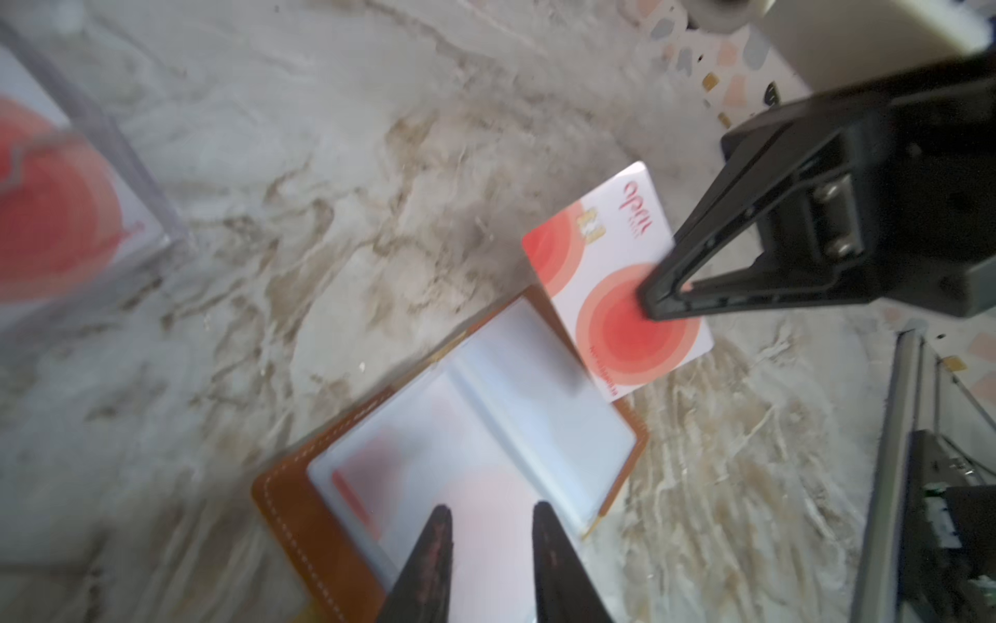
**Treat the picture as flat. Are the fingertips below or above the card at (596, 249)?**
below

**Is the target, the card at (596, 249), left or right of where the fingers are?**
right

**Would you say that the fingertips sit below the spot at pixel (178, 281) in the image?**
yes

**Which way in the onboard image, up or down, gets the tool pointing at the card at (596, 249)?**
up

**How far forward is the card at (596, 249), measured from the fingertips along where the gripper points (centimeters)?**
8.0

